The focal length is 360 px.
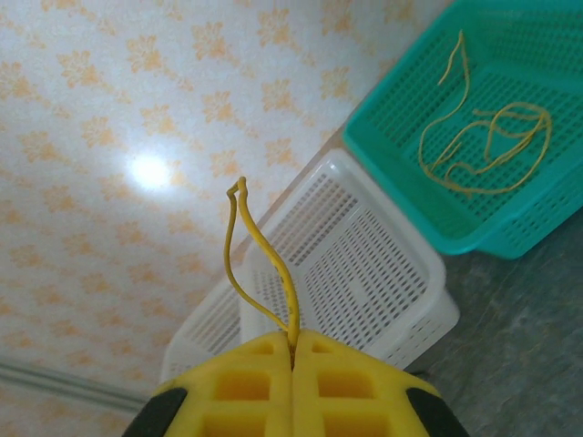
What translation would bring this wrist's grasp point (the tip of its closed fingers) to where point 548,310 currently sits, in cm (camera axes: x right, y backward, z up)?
(22.9, -22.5, -5.1)

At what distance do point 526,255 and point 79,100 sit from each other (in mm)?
612

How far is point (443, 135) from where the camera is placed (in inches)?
21.22

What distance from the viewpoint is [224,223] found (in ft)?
2.183

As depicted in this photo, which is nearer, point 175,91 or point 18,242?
point 175,91

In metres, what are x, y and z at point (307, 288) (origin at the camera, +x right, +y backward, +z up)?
(0.021, -0.613, -0.125)

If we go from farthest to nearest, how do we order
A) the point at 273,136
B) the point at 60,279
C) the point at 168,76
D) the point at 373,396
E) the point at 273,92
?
1. the point at 60,279
2. the point at 273,136
3. the point at 273,92
4. the point at 168,76
5. the point at 373,396

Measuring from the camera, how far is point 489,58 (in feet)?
1.713

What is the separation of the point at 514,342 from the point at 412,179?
0.787 feet

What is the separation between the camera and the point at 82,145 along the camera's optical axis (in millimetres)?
552

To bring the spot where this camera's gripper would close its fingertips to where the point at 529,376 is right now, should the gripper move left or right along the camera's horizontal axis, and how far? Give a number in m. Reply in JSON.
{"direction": "right", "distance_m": 0.203}

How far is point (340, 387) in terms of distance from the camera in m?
0.073

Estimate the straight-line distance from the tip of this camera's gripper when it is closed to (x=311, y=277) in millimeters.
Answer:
535

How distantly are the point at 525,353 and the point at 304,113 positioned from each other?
0.437m

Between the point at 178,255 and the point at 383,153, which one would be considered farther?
the point at 178,255

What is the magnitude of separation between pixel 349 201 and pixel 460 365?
31.3 centimetres

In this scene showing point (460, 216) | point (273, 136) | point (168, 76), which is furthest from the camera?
point (273, 136)

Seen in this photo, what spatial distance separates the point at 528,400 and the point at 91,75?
639 millimetres

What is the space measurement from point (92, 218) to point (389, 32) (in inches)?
22.76

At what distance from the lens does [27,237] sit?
0.617 m

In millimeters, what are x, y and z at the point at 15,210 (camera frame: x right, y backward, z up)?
(-467, -590, 8)

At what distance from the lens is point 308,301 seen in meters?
0.590

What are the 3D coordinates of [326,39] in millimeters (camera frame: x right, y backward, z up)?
(47, -529, 263)

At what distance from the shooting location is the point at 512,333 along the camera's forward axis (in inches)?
13.08

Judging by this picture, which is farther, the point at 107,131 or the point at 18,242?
the point at 18,242

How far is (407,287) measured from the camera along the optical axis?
0.448m

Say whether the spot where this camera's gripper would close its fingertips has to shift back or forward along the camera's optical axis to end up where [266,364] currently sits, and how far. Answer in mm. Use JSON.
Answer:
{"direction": "back", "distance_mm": 20}
